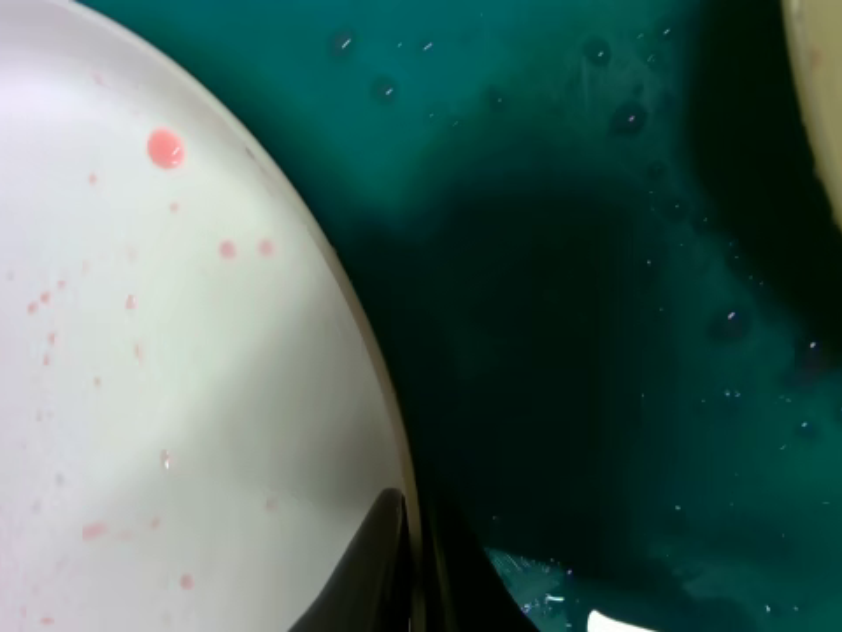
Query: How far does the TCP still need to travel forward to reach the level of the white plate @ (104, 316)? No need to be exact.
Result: 1 in.
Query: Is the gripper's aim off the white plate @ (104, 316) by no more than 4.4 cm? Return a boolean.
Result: False
